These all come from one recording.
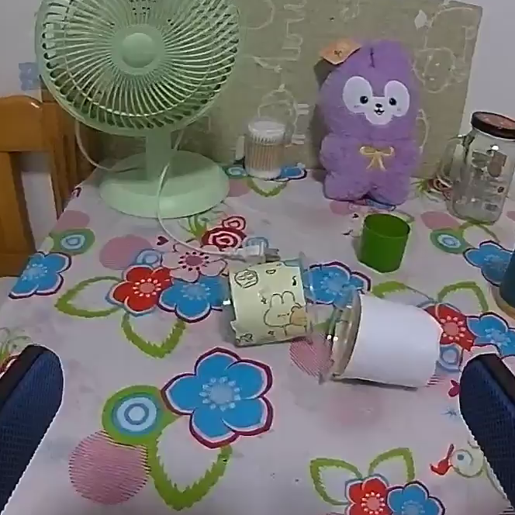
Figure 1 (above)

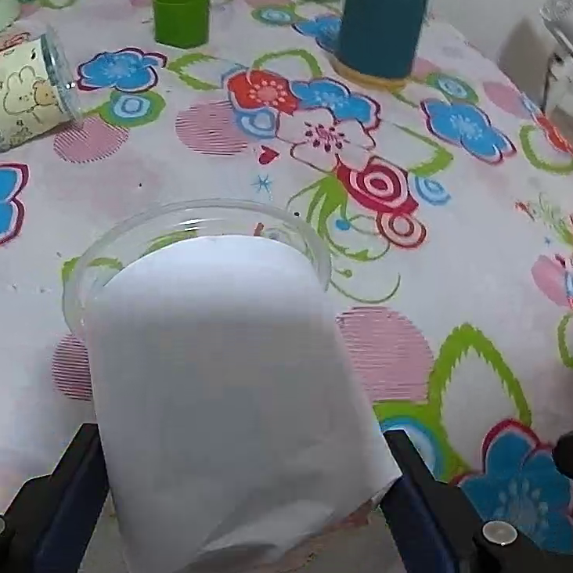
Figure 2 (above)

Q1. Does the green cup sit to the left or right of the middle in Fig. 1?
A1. right

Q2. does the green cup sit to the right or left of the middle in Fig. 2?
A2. left

